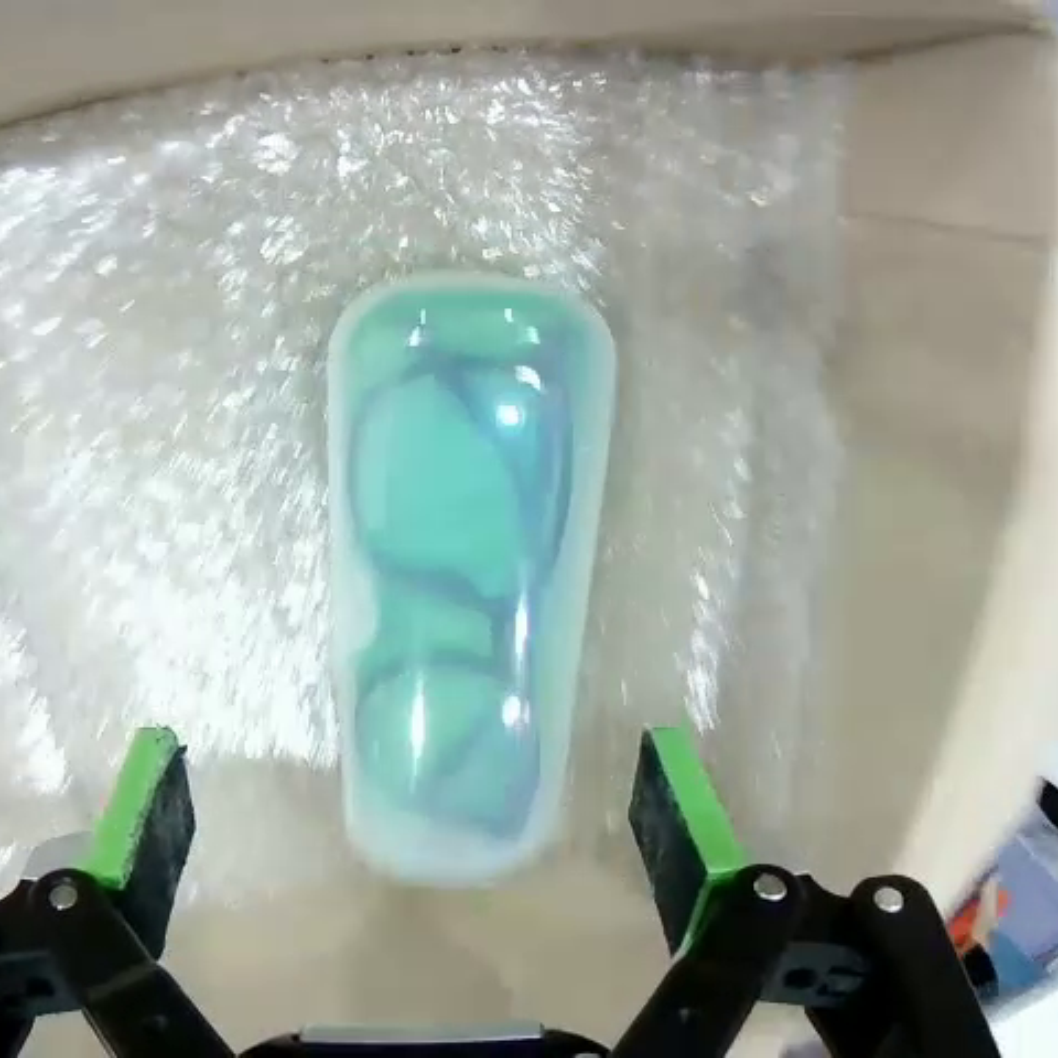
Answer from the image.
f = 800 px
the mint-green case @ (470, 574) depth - 18.0 centimeters
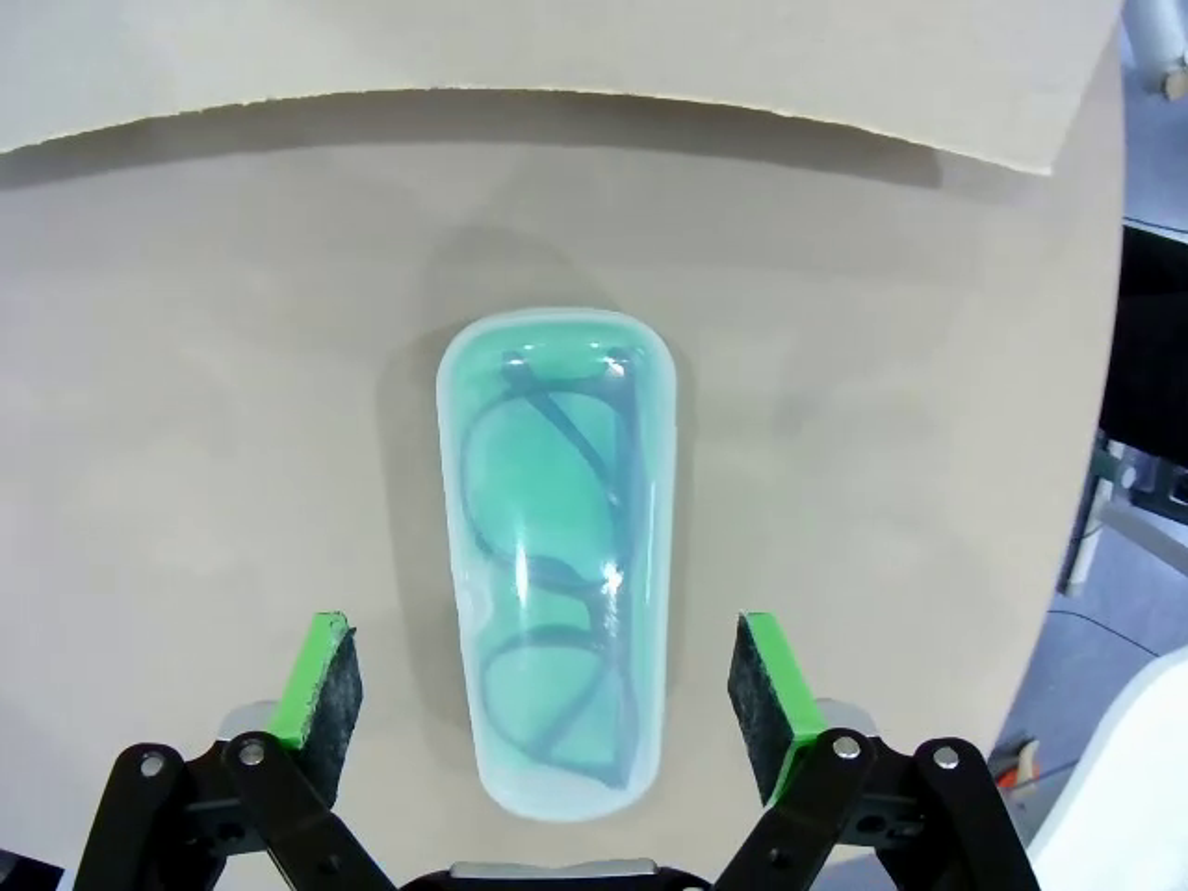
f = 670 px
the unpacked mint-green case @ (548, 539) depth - 19.0 centimeters
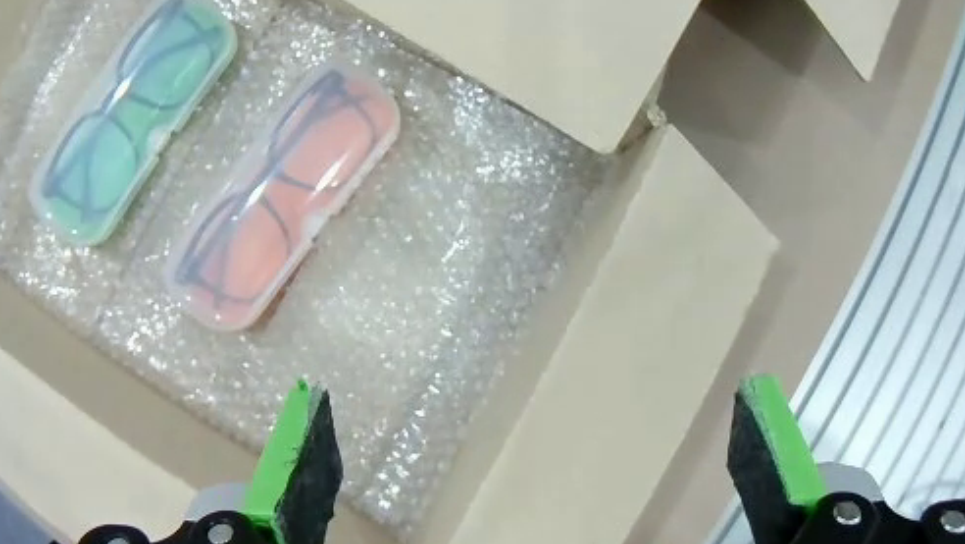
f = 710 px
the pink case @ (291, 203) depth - 39.4 centimeters
